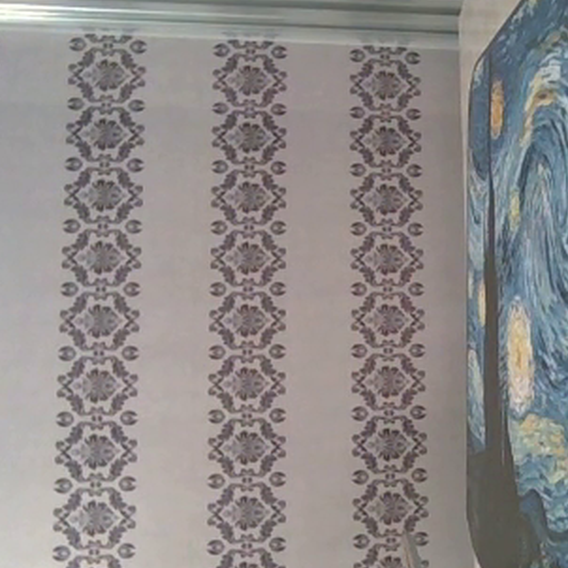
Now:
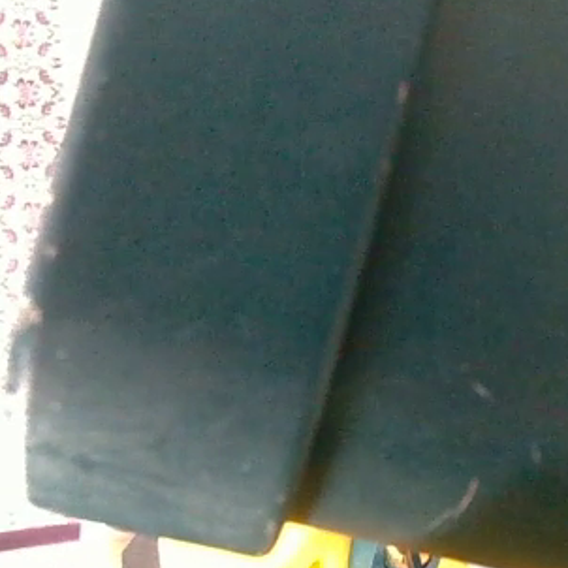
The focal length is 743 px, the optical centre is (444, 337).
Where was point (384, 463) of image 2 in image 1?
moved
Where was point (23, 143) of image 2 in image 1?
[99, 184]
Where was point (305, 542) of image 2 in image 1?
out of view
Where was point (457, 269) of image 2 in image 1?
out of view
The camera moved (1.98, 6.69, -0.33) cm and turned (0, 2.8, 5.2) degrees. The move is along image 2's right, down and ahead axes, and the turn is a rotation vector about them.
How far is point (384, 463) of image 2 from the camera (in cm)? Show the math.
Match in image 1: it moved, so can't triangulate
Depth ≈ 6.0 cm
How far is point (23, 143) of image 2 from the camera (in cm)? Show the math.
Match in image 1: (99, 184)
Lens distortion: small
Without the rotation = (99, 184) rotated by (0, -2.8, -5.2) degrees = (41, 215)
Parallax in y = 215 - 143 = 72 px
Pixels from centre = 215 - 337 = -122 px
Depth = (focal length · move down - pixels from centre · move ahead) / parallax = (743 · 6.69 - (-122) · (-0.33)) / 72 = (4970.67 - 40.26) / 72 = 4930.41 / 72 = 68.5 cm
